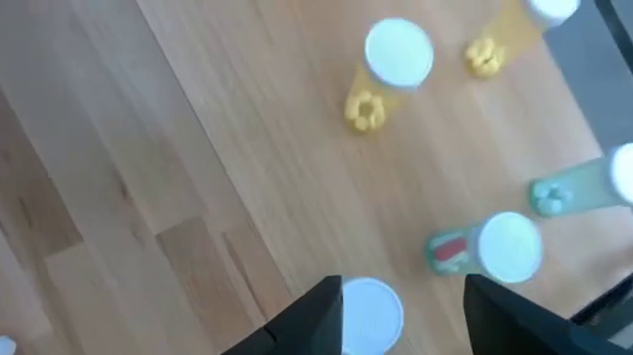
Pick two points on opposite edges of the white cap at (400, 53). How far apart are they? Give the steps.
Actual size ~ 2.6 cm
Endpoints: (365, 53), (432, 53)
Apparent size = 432 - 365 = 67 px
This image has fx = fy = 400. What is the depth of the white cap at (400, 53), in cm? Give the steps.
Depth = focal length * actual size / apparent size = 400 * 2.6 / 67 = 15.5 cm
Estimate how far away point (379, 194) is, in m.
0.20
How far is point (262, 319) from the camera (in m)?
0.32
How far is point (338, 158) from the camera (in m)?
0.20
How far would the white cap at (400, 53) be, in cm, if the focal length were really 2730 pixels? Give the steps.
Depth = focal length * actual size / apparent size = 2730 * 2.6 / 67 = 105.9 cm
